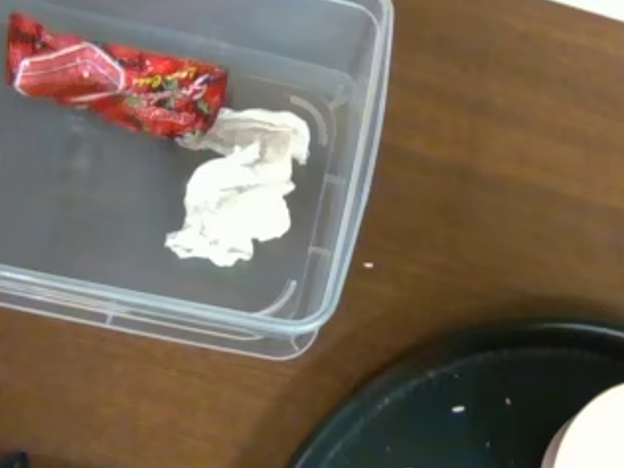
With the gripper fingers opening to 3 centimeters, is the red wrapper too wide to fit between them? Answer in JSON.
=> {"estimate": true}
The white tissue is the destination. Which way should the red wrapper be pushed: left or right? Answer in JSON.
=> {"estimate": "right"}
